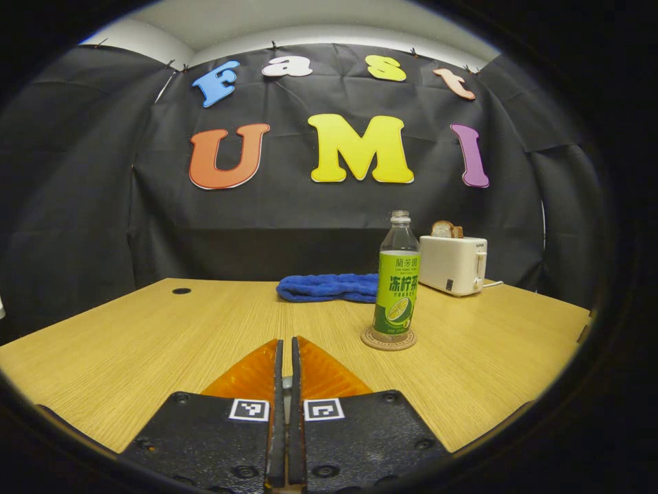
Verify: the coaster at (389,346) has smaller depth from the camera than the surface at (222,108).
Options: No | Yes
Yes
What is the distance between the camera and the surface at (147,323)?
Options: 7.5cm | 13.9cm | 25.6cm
25.6cm
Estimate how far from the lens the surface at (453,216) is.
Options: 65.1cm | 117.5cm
65.1cm
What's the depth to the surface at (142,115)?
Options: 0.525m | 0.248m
0.525m
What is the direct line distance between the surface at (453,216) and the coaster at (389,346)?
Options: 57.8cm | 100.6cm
57.8cm
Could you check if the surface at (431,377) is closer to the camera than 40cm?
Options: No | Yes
Yes
